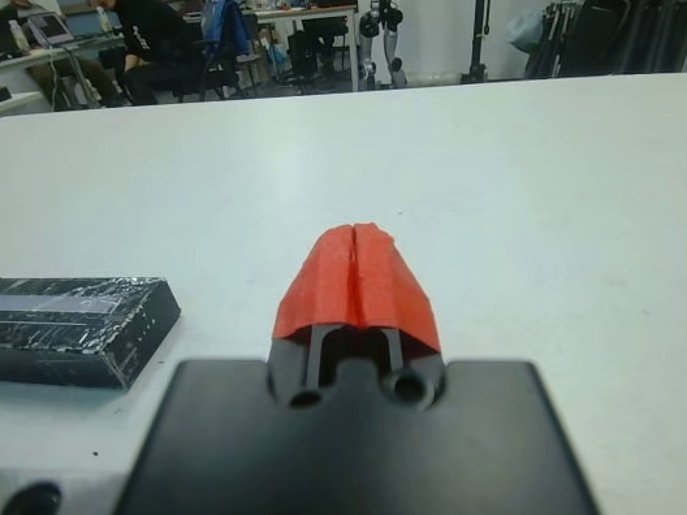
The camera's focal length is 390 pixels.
Between point (141,85) and the lid located at (46,304), the one closer to the camera is the lid located at (46,304).
In camera coordinates, point (605,118) has a depth of forty-four centimetres.
The depth of point (582,53) is one hundred sixty-eight centimetres.
Between point (661,500) and point (515,4), the one closer to the camera is point (661,500).
Point (630,490) appears at a camera distance of twelve centimetres.
Relative to the camera, point (285,30) sits at a depth of four hundred one centimetres.
The lid located at (46,304) lies at a distance from point (515,4) of about three hundred sixty-four centimetres.
